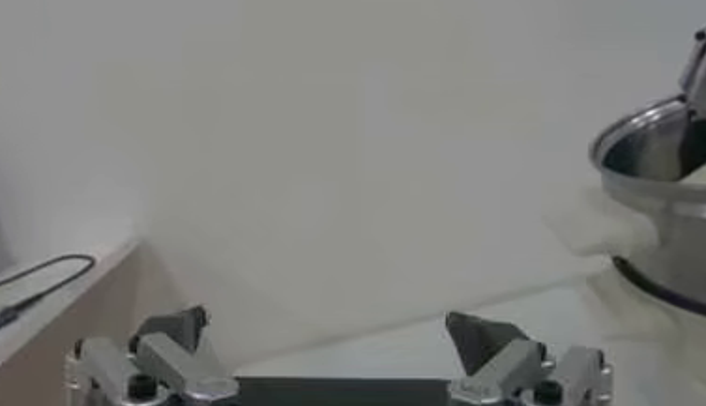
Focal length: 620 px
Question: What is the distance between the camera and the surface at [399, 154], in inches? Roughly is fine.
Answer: Roughly 29 in.

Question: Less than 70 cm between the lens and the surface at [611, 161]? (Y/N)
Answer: Y

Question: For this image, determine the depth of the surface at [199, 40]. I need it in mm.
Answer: It's about 715 mm away.

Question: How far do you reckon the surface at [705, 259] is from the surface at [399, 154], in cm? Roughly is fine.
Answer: Around 41 cm.

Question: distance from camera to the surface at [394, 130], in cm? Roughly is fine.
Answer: The camera is 72 cm from the surface at [394, 130].

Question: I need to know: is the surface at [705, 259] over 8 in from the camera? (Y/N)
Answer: Y

